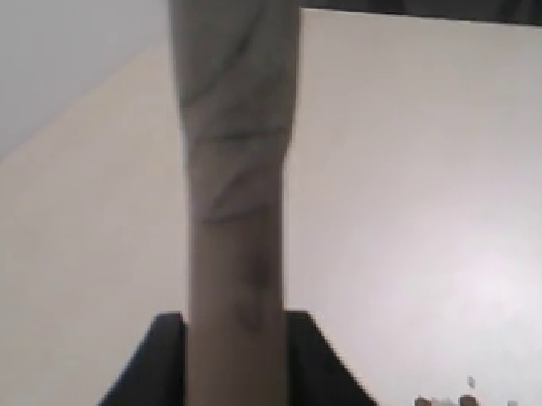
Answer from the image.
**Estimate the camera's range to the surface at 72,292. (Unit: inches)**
17.6 inches

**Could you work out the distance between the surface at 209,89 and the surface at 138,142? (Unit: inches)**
21.5 inches

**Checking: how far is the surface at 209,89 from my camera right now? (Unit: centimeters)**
8.9 centimeters

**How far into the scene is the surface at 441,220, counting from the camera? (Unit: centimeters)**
52.9 centimeters

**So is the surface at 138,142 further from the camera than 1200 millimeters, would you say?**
no

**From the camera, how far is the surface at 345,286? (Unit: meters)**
0.462 meters

